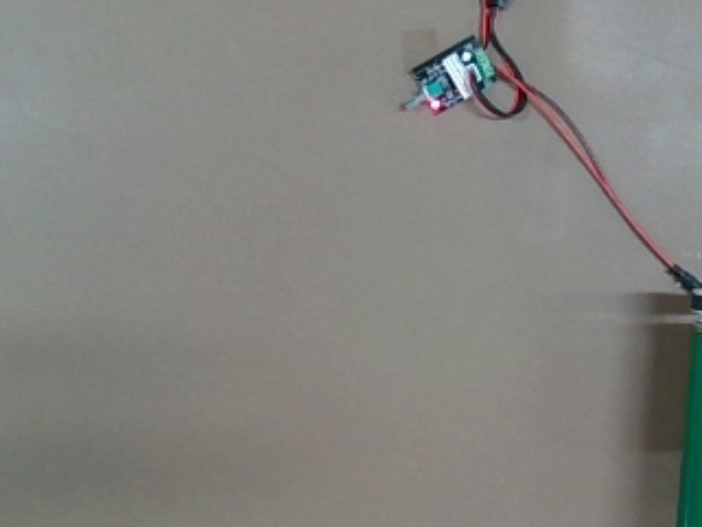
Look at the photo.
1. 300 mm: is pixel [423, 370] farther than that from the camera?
Yes
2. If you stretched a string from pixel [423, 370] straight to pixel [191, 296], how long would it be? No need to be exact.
I'd say 172 mm.
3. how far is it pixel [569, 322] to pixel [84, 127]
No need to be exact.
Estimated: 363 mm.
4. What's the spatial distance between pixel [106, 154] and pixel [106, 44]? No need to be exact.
It comes to 73 mm.
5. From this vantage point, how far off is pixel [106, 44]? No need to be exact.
Pixel [106, 44] sits about 595 mm away.
